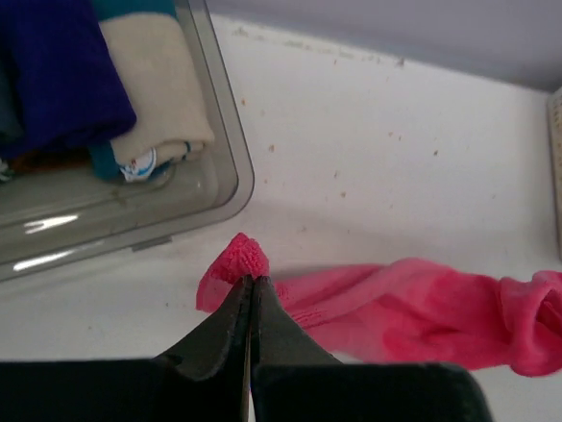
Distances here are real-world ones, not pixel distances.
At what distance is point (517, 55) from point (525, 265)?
0.313 m

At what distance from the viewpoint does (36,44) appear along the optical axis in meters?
0.282

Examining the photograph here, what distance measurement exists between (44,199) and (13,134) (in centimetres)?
11.4

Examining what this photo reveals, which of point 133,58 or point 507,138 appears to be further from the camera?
point 507,138

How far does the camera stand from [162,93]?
34.2 centimetres

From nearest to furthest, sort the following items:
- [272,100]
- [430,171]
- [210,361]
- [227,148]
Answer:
[210,361] < [227,148] < [272,100] < [430,171]

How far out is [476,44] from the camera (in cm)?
53.3

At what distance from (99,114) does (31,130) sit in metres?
0.053

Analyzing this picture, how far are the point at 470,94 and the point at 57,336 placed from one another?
623mm

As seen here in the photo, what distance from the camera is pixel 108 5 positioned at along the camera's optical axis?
342 mm

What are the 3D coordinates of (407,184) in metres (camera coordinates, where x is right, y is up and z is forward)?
(0.172, 0.036, 0.511)

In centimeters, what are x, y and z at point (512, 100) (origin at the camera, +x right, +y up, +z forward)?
(36.5, 17.4, 59.1)

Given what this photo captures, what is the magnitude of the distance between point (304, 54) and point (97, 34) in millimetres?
261

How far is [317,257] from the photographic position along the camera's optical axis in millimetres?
457

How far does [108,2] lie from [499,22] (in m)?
0.468

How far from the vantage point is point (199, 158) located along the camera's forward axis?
426mm

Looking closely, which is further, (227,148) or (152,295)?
(152,295)

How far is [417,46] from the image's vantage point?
536 millimetres

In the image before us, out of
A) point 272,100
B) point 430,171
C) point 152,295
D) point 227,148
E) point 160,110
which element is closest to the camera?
point 160,110

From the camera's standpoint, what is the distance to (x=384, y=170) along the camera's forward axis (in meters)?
0.503

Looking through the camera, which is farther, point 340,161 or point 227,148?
point 340,161

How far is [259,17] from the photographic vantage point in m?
0.478

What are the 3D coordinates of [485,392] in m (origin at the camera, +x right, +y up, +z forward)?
(0.279, -0.248, 0.504)
